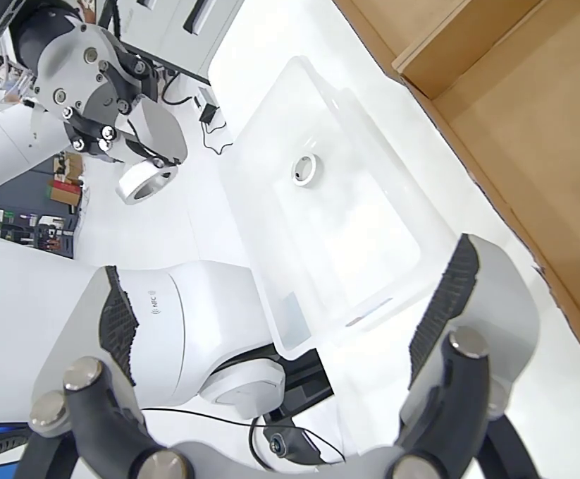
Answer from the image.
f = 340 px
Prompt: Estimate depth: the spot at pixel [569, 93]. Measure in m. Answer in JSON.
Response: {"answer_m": 0.269}

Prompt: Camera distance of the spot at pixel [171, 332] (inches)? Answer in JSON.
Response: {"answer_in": 18.4}

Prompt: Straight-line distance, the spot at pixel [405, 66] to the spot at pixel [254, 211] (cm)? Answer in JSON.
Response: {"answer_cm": 26.8}

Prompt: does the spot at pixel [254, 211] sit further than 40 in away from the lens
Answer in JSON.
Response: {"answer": false}

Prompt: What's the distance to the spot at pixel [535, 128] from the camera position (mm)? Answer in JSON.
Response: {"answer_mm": 286}

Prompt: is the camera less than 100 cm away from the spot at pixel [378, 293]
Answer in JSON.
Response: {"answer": true}

